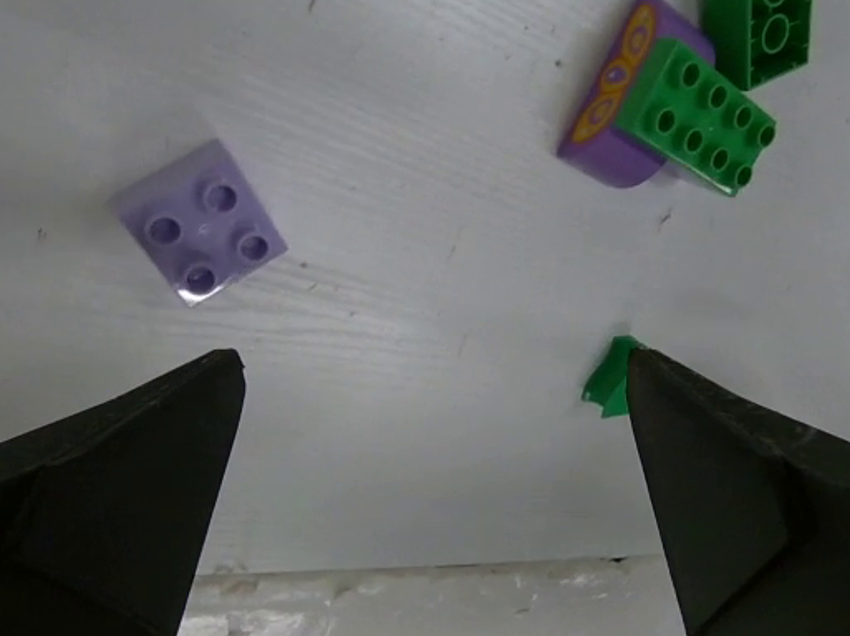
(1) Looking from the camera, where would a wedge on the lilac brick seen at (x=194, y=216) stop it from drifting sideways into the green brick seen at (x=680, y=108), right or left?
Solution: right
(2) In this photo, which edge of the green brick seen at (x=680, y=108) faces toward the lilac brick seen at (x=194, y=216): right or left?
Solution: left
